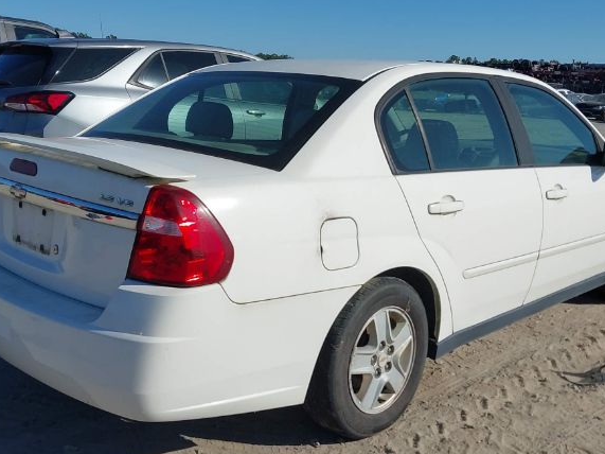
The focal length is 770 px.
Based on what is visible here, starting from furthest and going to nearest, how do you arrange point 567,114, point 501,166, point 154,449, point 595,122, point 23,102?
point 595,122 > point 23,102 > point 567,114 > point 501,166 > point 154,449

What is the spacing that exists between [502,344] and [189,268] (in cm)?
262

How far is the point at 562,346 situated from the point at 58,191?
3.13 metres

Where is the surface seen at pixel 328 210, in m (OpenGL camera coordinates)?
(0.10, 0.06, -3.03)

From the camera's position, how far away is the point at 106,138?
146 inches

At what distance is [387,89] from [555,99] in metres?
1.71

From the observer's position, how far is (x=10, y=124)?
686 centimetres

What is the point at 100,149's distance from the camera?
3.21 m

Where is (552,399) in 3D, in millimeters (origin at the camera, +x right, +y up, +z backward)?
(1263, -870, -3892)

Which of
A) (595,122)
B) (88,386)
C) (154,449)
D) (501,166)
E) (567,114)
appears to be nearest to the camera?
(88,386)

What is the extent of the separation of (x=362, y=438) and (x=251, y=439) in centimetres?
49

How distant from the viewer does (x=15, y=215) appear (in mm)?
3265

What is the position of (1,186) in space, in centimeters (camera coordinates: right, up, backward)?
(-128, 17, -329)

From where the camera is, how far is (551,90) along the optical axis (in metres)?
4.70

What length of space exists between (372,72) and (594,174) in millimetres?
1826

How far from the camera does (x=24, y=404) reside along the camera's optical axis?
359 centimetres

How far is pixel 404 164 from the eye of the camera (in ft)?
11.4

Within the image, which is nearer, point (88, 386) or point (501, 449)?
point (88, 386)

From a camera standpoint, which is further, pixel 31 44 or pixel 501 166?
pixel 31 44

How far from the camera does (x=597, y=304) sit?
5512 millimetres

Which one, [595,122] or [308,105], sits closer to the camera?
[308,105]

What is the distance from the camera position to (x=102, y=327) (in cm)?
271

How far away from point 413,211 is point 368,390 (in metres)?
0.80
